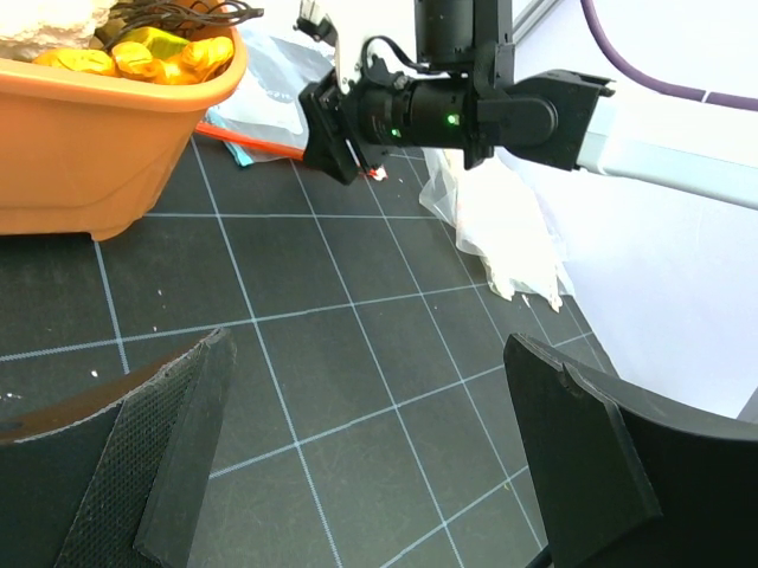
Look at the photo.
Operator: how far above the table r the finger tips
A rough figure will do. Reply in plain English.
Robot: The tips are 23 centimeters up.
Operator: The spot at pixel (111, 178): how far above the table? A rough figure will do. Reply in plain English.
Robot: Its height is 9 centimeters.
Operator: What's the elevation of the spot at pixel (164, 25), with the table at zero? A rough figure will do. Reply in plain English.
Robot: Its height is 14 centimeters.
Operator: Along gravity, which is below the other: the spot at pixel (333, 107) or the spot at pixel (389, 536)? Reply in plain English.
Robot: The spot at pixel (389, 536) is lower.
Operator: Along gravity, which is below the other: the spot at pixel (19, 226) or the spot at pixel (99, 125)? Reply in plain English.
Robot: It's the spot at pixel (19, 226).
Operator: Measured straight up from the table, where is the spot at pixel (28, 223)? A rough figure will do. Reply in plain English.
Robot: It's 4 centimeters up.
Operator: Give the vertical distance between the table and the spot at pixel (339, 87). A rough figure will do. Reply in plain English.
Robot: Its height is 14 centimeters.
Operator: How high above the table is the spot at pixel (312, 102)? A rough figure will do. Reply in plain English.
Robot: It's 12 centimeters up.
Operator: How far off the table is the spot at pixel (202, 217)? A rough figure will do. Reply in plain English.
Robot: Its height is 0 centimeters.
